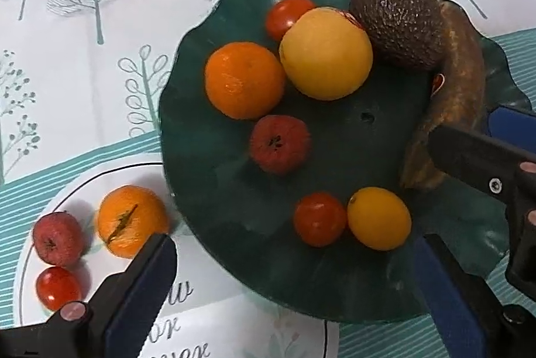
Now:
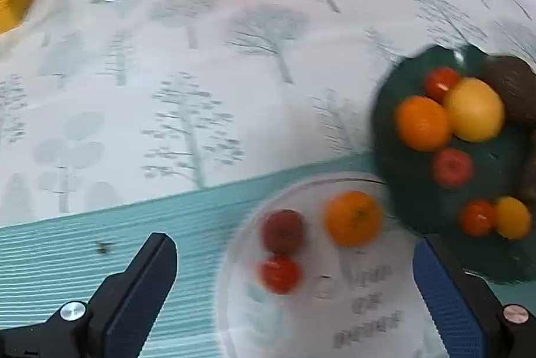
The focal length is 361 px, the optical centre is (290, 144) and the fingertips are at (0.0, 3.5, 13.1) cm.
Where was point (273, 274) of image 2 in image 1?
[42, 292]
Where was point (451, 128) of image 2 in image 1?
[284, 82]
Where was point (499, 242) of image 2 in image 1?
[365, 257]
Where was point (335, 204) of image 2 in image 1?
[108, 201]
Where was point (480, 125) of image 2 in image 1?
[328, 73]
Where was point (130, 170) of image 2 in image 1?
out of view
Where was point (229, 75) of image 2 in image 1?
[44, 45]
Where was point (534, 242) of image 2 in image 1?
[422, 255]
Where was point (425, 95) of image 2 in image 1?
[257, 38]
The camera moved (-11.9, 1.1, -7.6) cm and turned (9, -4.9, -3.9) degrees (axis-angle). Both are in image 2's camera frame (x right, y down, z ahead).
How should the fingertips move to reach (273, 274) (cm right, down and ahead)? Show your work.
Same point in image 1: (42, 292)
Lens distortion: too large to triangulate
Depth ≈ 22.7 cm
Right of the camera ≈ -1.1 cm
Down from the camera ≈ 8.6 cm
Offset = (right, down, depth) − fingertips = (-1.1, 8.6, 22.7) − (0.0, 3.5, 13.1) = (-1.1, 5.1, 9.6) cm
Between the fingers? no
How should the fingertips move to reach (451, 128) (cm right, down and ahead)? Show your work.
Same point in image 1: (284, 82)
Lens distortion: too large to triangulate
Depth ≈ 28.1 cm
Right of the camera ≈ 13.5 cm
Down from the camera ≈ -1.4 cm
Offset = (right, down, depth) − fingertips = (13.5, -1.4, 28.1) − (0.0, 3.5, 13.1) = (13.5, -4.9, 15.0) cm
Between the fingers? no
